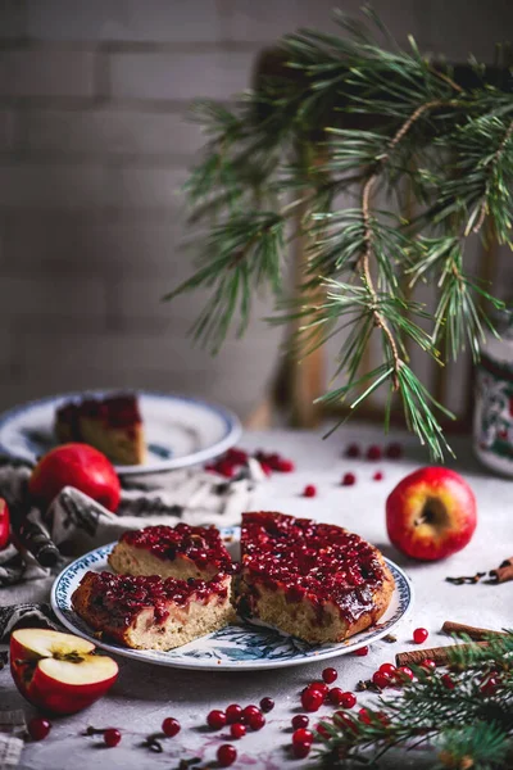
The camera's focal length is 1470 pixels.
Measured across, the red apple at column 59, row 670 comes to 7cm.
Along the camera's viewing axis, the red apple at column 59, row 670 is 97cm out.
The scene depth at the slice of cake at column 153, row 608 is 103cm.
